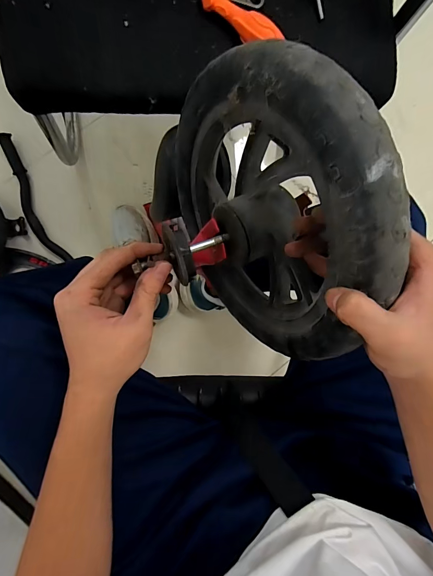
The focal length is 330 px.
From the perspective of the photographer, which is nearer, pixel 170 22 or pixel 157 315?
pixel 170 22

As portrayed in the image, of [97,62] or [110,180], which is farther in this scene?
[110,180]

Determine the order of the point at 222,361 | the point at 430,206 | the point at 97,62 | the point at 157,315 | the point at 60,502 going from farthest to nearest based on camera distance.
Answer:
the point at 430,206 > the point at 222,361 > the point at 157,315 > the point at 97,62 > the point at 60,502

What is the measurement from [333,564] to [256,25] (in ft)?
1.691

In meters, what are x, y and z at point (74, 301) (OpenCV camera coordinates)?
(-0.104, 0.010, 0.239)

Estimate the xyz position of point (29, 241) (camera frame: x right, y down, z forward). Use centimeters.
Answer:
(-44.4, -11.1, 77.3)

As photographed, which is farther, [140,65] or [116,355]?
[140,65]

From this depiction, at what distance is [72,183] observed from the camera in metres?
0.779

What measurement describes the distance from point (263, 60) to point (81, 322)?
0.708ft

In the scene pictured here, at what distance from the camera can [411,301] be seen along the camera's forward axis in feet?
0.671

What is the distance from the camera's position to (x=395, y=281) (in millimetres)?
200

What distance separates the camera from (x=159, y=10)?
0.368m

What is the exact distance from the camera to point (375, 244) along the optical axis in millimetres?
186

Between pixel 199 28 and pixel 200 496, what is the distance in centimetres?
52.2

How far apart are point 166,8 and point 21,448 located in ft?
1.657

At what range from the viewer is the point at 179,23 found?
0.374 metres

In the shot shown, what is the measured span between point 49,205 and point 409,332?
80.6 cm

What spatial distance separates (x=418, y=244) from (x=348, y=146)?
81 mm

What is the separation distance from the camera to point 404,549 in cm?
29.5

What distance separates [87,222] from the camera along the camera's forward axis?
799 mm

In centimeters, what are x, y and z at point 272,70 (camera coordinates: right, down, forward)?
(3.4, -13.2, 19.8)

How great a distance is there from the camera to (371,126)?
17.6 centimetres

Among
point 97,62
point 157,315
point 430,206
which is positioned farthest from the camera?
point 430,206
